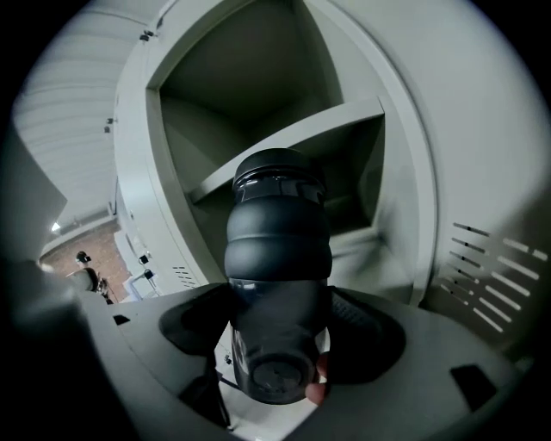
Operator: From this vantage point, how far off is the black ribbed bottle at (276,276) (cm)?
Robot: 7.7
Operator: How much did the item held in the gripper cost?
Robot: The photo can't tell me what it cost.
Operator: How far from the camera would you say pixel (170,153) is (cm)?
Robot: 15.2
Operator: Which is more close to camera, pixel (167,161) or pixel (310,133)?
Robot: pixel (310,133)
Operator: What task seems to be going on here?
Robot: Moving a bottle at a locker
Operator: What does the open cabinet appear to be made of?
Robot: It looks like painted metal.
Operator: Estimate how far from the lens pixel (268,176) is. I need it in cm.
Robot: 10.0
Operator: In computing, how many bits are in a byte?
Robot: Eight bits
